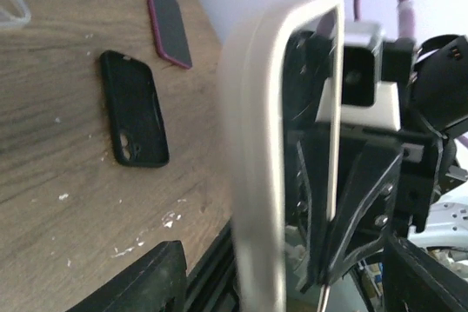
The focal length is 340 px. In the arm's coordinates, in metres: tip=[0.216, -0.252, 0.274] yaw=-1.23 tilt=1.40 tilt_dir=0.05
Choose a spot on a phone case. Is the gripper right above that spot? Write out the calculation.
Phone case: at (137, 134)
Going straight down, the gripper lands at: (265, 264)
Offset right in the picture ≈ 0.076 m (as if seen from straight overhead; perspective puts the point's pixel left of the landing spot)
Offset up in the picture ≈ 0.256 m
Picture right, in the arm's axes = (cos(yaw), sin(yaw)) = (cos(-1.23), sin(-1.23)) = (0.334, -0.942)
Picture up, in the arm's axes = (-sin(yaw), cos(yaw)) = (0.942, 0.334)
Move = offset right × picture right + offset up × picture up = 0.076 × (0.334, -0.942) + 0.256 × (0.942, 0.334) = (0.267, 0.014) m
Target = tip + move = (0.216, -0.252) + (0.267, 0.014) = (0.483, -0.238) m
Distance to move = √(0.267² + 0.014²) = 0.267 m
Lined up (within 0.02 m)? 0.267 ≥ 0.02, so no
